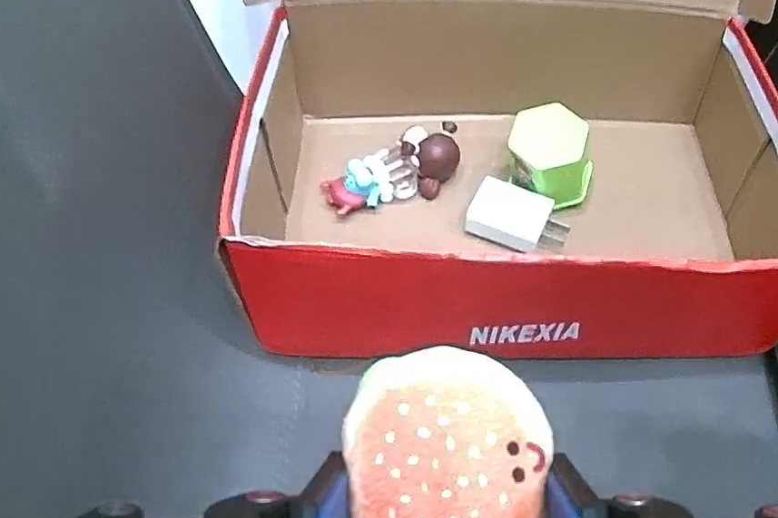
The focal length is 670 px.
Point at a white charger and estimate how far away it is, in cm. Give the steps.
Pixel: (511, 216)
Edge pixels: (471, 201), (565, 236)
Size in pixels = √((565 − 471)² + (236 − 201)²) = 100 px
Physical size ≈ 6.6 cm
Depth = focal length × physical size ÷ size in pixels = 670 × 6.6 ÷ 100 = 44.2 cm
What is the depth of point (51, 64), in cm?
24.1
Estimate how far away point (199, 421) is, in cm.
34.0
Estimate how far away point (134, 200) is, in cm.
30.7
